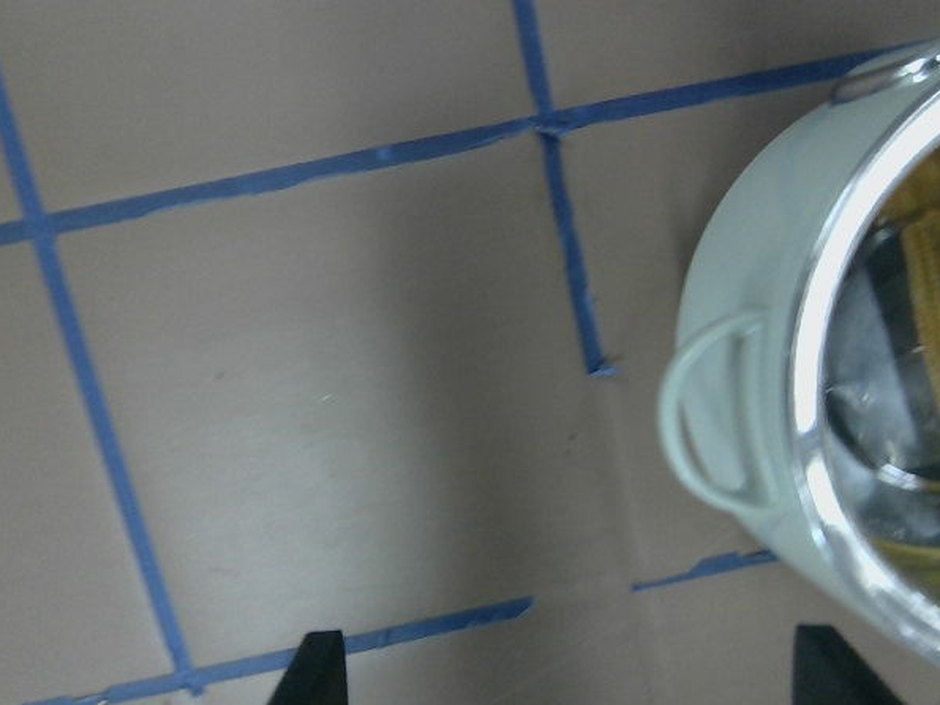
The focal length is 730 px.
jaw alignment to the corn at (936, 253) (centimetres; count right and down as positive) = [18.1, -9.6]
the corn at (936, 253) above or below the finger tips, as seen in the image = above
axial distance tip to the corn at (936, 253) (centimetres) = 18.4
